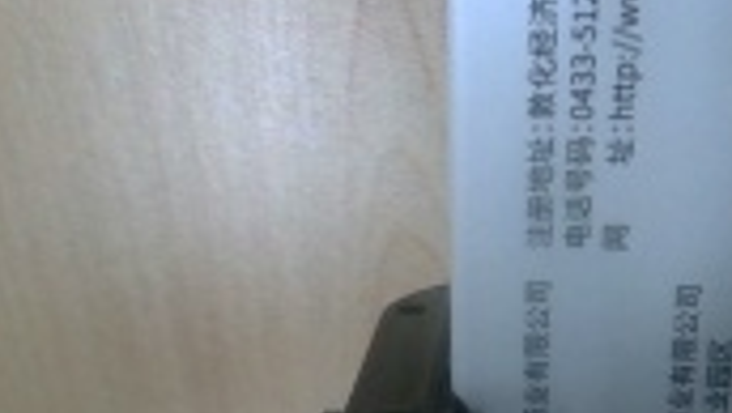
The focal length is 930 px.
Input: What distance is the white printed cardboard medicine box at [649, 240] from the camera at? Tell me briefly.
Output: It's 6.8 cm away.
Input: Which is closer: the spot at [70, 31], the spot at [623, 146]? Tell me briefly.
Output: The spot at [623, 146], it seems.
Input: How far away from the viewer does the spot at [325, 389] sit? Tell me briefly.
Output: 17.8 cm.
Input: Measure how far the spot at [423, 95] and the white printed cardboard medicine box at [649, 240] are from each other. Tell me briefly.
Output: Roughly 9.6 cm in a straight line.
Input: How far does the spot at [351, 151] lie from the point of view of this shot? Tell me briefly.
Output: Roughly 16.6 cm.
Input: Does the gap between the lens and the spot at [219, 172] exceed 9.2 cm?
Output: Yes.
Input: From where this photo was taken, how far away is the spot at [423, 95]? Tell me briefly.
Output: Estimated at 16.1 cm.
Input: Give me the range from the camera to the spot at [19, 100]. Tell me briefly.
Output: The camera is 17.6 cm from the spot at [19, 100].
